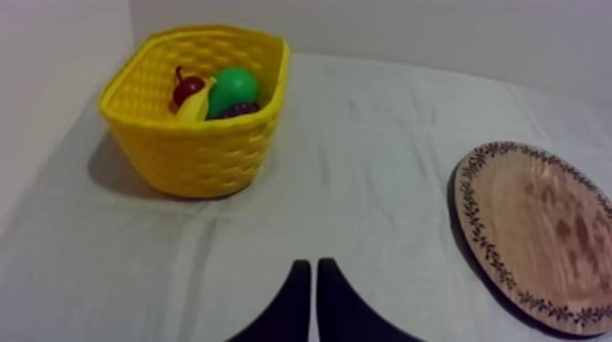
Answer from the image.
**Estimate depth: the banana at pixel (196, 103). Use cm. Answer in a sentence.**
Relative to the camera, the banana at pixel (196, 103) sits at a depth of 39.2cm.

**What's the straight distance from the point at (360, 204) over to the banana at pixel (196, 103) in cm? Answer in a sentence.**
The point at (360, 204) and the banana at pixel (196, 103) sit about 21.9cm from each other.

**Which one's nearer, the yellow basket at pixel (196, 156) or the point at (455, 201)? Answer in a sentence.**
Between the point at (455, 201) and the yellow basket at pixel (196, 156), the nearer to the camera turns out to be the yellow basket at pixel (196, 156).

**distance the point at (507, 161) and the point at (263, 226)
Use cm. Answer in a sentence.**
Measured point to point, the point at (507, 161) and the point at (263, 226) are 33.3cm apart.

